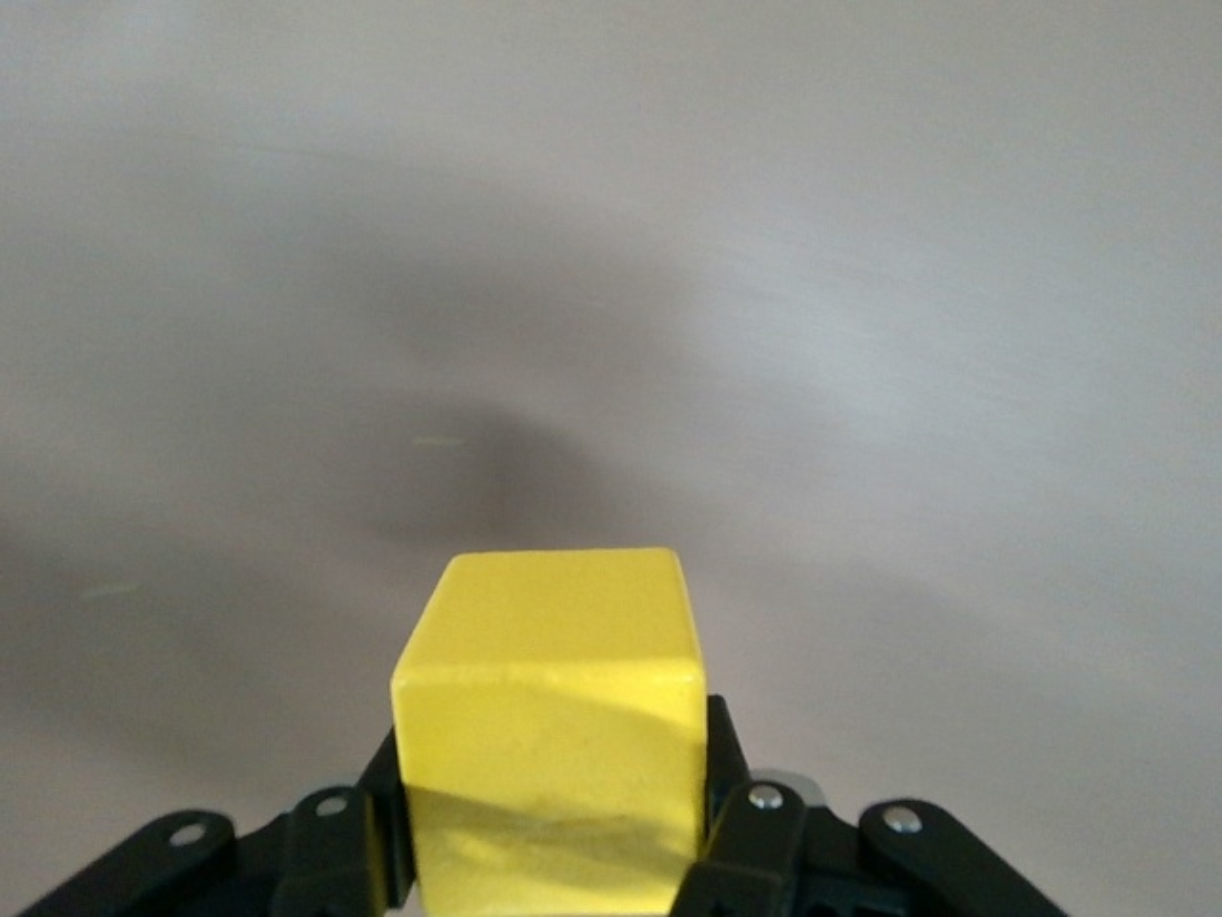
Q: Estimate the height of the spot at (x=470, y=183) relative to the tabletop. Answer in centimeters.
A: 0.0 centimetres.
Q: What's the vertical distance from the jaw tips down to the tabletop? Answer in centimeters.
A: 11.9 centimetres.
